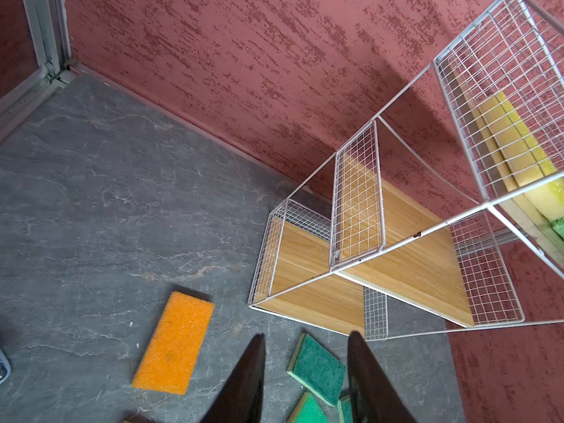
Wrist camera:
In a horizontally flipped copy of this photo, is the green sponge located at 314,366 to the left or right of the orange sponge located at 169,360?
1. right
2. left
2
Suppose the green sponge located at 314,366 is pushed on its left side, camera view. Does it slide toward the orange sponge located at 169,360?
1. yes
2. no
2
